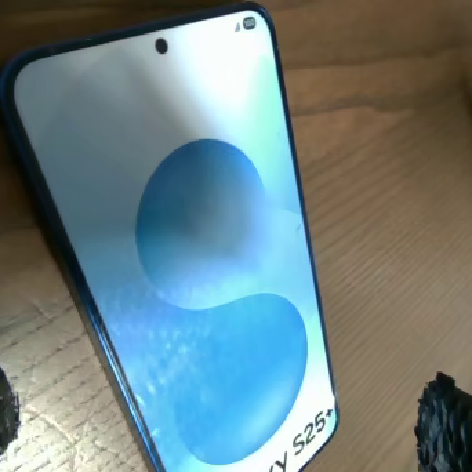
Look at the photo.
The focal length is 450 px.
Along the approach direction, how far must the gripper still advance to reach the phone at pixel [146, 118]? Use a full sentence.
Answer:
Moving straight along its axis, the tool tip reaches the level of the phone at pixel [146, 118] after 3.5 cm.
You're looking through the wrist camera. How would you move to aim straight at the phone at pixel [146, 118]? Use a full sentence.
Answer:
In the wrist camera view, aligning the jaws with the phone at pixel [146, 118] takes a move of 1.4 cm to the left and 5.4 cm up.
